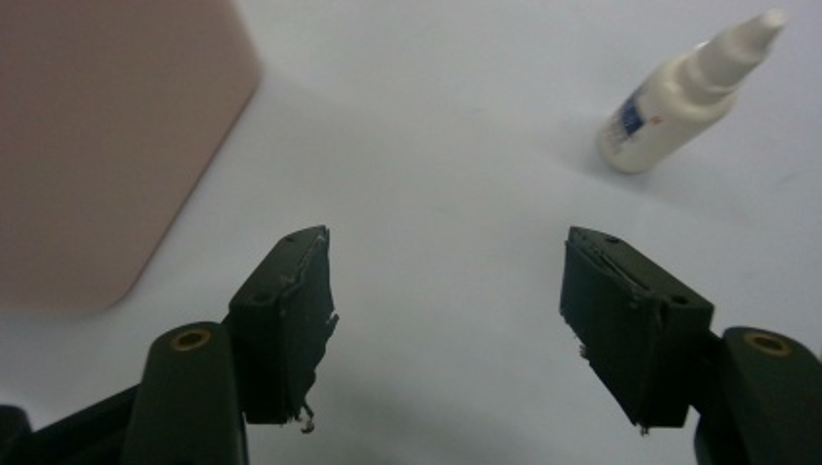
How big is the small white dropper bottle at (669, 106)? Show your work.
Real size ≈ 8.1 cm
Edges: (601, 154), (783, 26)
Size in pixels = √((783 − 601)² + (154 − 26)²) = 223 px
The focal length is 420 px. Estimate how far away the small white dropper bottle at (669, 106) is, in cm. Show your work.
Distance from the camera = focal length × real size ÷ size in pixels = 420 × 8.1 ÷ 223 = 15.3 cm
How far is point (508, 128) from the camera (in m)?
0.206
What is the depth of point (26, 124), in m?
0.111
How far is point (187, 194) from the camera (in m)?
0.191
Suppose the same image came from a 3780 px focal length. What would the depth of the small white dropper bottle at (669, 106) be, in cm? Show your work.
Distance from the camera = focal length × real size ÷ size in pixels = 3780 × 8.1 ÷ 223 = 137.3 cm
